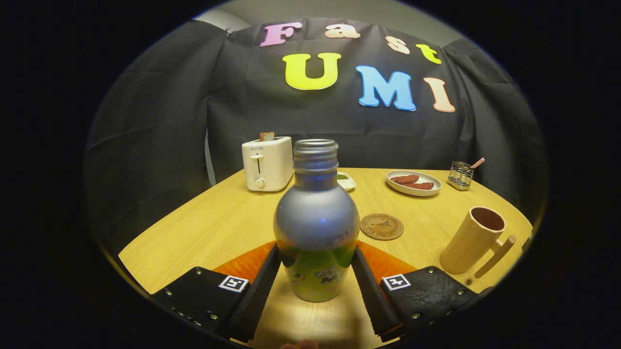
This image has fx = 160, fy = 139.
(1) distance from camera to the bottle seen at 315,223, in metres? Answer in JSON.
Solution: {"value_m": 0.090}
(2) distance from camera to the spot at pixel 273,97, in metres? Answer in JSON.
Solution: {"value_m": 0.681}
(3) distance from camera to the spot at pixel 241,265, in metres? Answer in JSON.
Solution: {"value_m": 0.094}
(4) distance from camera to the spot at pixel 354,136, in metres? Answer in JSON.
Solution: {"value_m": 0.732}
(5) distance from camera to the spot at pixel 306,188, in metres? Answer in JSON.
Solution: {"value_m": 0.099}
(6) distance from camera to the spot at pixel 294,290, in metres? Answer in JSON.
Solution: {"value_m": 0.135}
